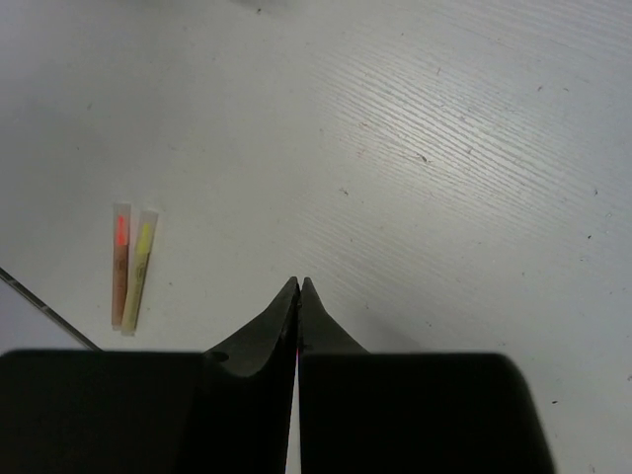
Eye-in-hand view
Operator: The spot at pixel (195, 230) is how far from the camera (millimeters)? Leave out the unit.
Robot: 336
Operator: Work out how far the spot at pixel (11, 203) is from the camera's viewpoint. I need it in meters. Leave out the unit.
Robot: 0.40
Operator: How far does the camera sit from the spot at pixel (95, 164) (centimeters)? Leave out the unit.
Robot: 37
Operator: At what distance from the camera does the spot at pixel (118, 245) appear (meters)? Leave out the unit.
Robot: 0.35
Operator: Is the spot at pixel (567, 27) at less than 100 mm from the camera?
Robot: no
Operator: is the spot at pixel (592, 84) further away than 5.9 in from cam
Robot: yes
